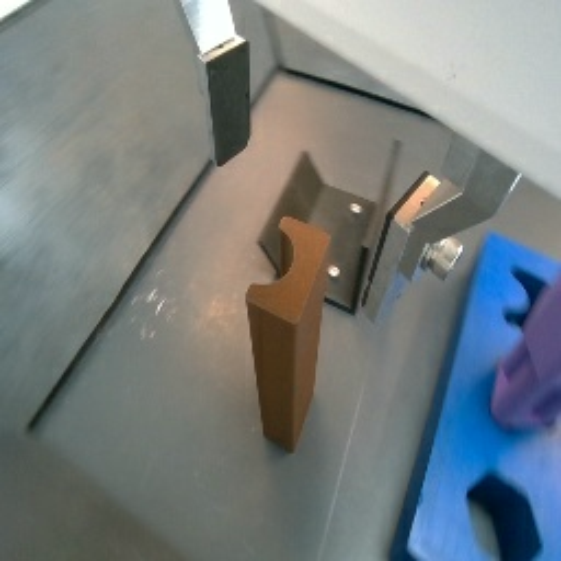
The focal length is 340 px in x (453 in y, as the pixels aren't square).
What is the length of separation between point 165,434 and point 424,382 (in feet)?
0.750

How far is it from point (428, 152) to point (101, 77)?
402 millimetres

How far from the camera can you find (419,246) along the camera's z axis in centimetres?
10.0

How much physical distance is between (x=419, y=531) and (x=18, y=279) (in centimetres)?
34.6

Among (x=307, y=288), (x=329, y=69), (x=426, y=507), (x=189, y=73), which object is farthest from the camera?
(x=329, y=69)

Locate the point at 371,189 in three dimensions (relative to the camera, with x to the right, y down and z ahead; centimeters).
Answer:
(11.9, -8.6, 42.1)

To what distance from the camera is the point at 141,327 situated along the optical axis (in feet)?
1.117

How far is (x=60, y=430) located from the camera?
29.4 cm

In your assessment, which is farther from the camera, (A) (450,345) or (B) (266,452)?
(A) (450,345)

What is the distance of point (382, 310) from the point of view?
12.3 centimetres

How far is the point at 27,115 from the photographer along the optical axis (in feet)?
1.058

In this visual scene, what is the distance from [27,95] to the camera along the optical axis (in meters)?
0.325

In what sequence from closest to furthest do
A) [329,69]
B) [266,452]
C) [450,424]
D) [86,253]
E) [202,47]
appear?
[202,47] < [450,424] < [266,452] < [86,253] < [329,69]

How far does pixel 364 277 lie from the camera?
0.302 meters

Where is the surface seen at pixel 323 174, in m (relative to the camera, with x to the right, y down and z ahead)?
(0.063, -0.104, 0.438)

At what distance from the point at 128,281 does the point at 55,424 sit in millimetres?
122

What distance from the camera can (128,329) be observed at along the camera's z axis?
33.9cm

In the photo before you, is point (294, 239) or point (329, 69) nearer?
point (294, 239)

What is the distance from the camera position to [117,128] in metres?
0.373

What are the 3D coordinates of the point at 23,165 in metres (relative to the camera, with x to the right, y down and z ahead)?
(-0.232, -0.081, 0.314)

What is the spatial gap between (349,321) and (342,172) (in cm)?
16.8

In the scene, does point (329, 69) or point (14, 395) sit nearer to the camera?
point (14, 395)
